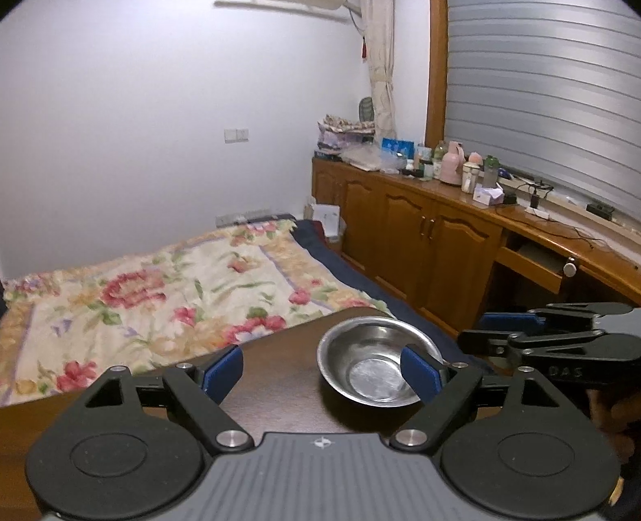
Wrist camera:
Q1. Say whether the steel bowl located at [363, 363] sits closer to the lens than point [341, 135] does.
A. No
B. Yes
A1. B.

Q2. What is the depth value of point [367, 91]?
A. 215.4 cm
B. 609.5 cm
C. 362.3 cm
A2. A.

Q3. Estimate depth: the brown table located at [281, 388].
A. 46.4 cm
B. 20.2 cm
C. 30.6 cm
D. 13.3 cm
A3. C.

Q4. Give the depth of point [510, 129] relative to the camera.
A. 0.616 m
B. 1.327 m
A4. B.

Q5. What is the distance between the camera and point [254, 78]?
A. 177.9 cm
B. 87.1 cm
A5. A.

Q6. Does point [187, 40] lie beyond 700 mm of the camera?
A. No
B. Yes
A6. B.

